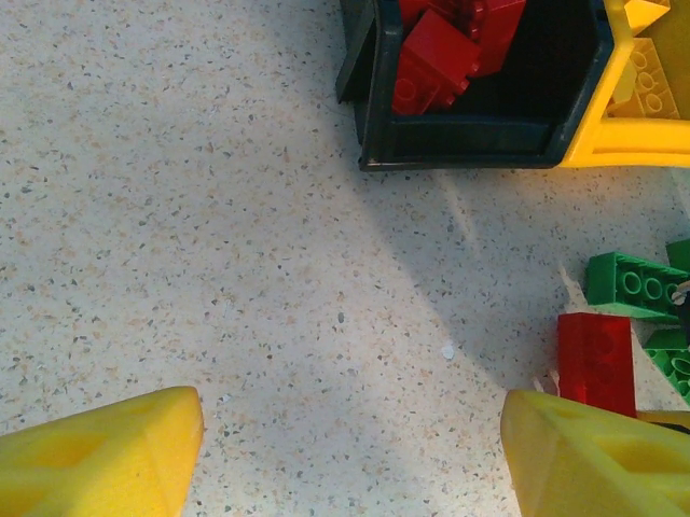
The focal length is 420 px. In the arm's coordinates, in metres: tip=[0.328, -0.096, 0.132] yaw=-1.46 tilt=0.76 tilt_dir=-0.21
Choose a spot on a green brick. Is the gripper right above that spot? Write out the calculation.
Green brick: at (629, 285)
Where the gripper would land: (281, 384)
Gap right in the picture ≈ 0.206 m
Gap up in the picture ≈ 0.057 m
Picture right, in the arm's axes = (cos(yaw), sin(yaw)) = (cos(-1.46), sin(-1.46)) = (0.111, -0.994)
Picture up, in the arm's axes = (-sin(yaw), cos(yaw)) = (0.994, 0.111)
Move = gap right × picture right + gap up × picture up = 0.206 × (0.111, -0.994) + 0.057 × (0.994, 0.111) = (0.080, -0.198) m
Goal = tip + move = (0.328, -0.096) + (0.080, -0.198) = (0.408, -0.294) m
Length of the move = √(0.080² + (-0.198)²) = 0.214 m
Lined up (within 0.02 m)? 0.214 ≥ 0.02, so no
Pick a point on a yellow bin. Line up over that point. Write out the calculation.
Yellow bin: at (640, 129)
Where the gripper would land: (281, 384)
Gap right in the picture ≈ 0.196 m
Gap up in the picture ≈ 0.143 m
Picture right, in the arm's axes = (cos(yaw), sin(yaw)) = (cos(-1.46), sin(-1.46)) = (0.111, -0.994)
Picture up, in the arm's axes = (-sin(yaw), cos(yaw)) = (0.994, 0.111)
Move = gap right × picture right + gap up × picture up = 0.196 × (0.111, -0.994) + 0.143 × (0.994, 0.111) = (0.164, -0.179) m
Goal = tip + move = (0.328, -0.096) + (0.164, -0.179) = (0.492, -0.275) m
Length of the move = √(0.164² + (-0.179)²) = 0.243 m
Lined up before the move (within 0.02 m)? 0.243 ≥ 0.02, so no
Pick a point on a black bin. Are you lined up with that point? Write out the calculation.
Black bin: at (550, 92)
Where the gripper would land: (281, 384)
Gap right in the picture ≈ 0.134 m
Gap up in the picture ≈ 0.156 m
Picture right, in the arm's axes = (cos(yaw), sin(yaw)) = (cos(-1.46), sin(-1.46)) = (0.111, -0.994)
Picture up, in the arm's axes = (-sin(yaw), cos(yaw)) = (0.994, 0.111)
Move = gap right × picture right + gap up × picture up = 0.134 × (0.111, -0.994) + 0.156 × (0.994, 0.111) = (0.170, -0.116) m
Goal = tip + move = (0.328, -0.096) + (0.170, -0.116) = (0.498, -0.212) m
Length of the move = √(0.170² + (-0.116)²) = 0.206 m
Lined up (within 0.02 m)? 0.206 ≥ 0.02, so no
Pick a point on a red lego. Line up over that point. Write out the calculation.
Red lego: at (595, 341)
Where the gripper would land: (281, 384)
Gap right in the picture ≈ 0.165 m
Gap up in the picture ≈ 0.022 m
Picture right, in the arm's axes = (cos(yaw), sin(yaw)) = (cos(-1.46), sin(-1.46)) = (0.111, -0.994)
Picture up, in the arm's axes = (-sin(yaw), cos(yaw)) = (0.994, 0.111)
Move = gap right × picture right + gap up × picture up = 0.165 × (0.111, -0.994) + 0.022 × (0.994, 0.111) = (0.040, -0.162) m
Goal = tip + move = (0.328, -0.096) + (0.040, -0.162) = (0.368, -0.258) m
Length of the move = √(0.040² + (-0.162)²) = 0.167 m
Lined up before the move (within 0.02 m)? 0.167 ≥ 0.02, so no
